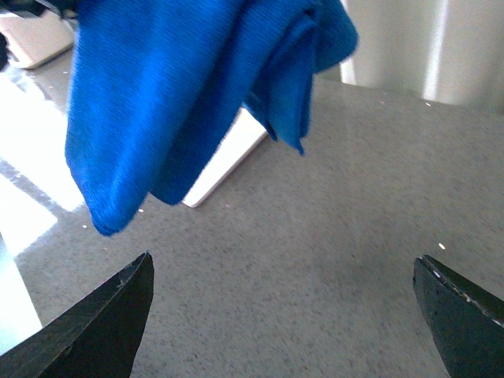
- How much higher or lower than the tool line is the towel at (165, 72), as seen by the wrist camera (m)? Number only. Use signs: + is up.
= 0.046
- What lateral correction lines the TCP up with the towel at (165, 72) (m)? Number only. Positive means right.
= -0.048
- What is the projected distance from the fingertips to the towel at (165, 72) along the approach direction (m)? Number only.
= 0.075
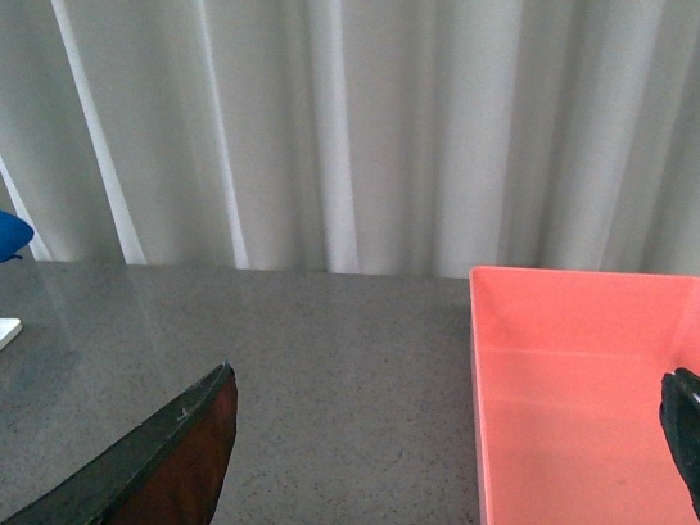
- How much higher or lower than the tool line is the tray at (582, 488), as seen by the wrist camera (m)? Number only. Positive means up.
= -0.295
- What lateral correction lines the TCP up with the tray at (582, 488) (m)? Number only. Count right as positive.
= 0.142
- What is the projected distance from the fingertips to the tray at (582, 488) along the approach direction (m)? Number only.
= 0.193
